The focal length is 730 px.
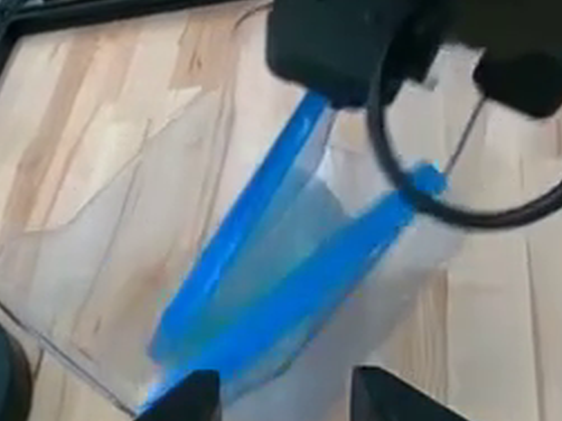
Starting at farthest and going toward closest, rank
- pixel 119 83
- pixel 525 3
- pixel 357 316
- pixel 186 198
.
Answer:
pixel 119 83 > pixel 186 198 > pixel 357 316 > pixel 525 3

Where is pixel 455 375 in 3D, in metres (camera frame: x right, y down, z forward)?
(0.093, 0.089, 0.390)

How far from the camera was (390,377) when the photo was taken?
0.326 feet

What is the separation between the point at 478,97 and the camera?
51.5 cm

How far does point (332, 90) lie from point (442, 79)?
292 mm

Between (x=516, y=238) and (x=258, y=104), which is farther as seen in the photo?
(x=258, y=104)

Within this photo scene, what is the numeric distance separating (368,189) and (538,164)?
0.345 feet

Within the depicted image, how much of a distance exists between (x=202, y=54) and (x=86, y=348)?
28.4cm

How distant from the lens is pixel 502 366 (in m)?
0.39

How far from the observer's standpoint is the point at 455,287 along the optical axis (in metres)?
0.42

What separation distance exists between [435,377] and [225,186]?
20.8cm

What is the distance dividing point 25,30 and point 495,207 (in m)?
0.49

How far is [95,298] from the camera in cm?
48.3

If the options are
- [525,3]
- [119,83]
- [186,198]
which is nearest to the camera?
[525,3]

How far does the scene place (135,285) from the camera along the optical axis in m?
0.48

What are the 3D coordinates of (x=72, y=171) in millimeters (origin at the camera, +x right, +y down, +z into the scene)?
(-167, -31, 573)

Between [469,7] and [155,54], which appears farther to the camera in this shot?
[155,54]

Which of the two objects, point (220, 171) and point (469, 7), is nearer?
point (469, 7)

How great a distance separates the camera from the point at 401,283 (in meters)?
0.43

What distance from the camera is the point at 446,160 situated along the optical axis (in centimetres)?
48.9

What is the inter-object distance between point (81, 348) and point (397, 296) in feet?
0.67

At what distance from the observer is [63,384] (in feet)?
1.45

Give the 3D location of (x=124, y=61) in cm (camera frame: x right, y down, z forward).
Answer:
(-14.0, -13.1, 64.9)
